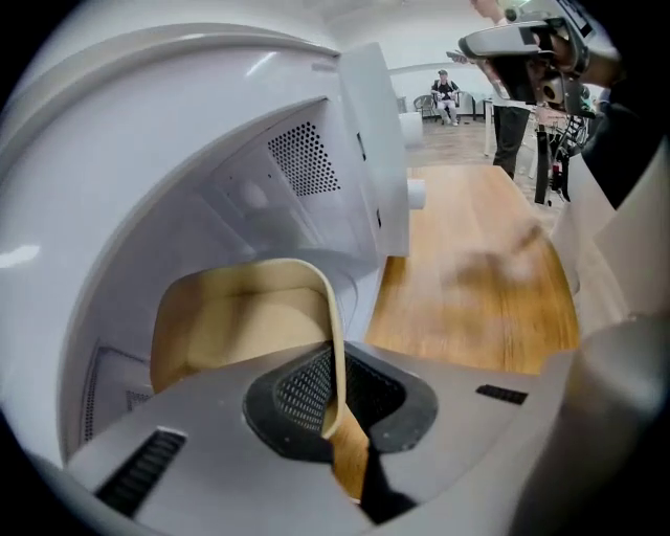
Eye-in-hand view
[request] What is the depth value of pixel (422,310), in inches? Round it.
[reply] 7in
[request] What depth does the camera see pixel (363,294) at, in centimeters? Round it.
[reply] 19cm
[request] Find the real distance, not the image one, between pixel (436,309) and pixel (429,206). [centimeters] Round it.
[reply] 20cm
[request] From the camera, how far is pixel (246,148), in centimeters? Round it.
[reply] 11cm
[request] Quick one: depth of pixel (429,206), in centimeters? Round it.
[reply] 27cm
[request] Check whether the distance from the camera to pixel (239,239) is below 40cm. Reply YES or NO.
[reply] YES
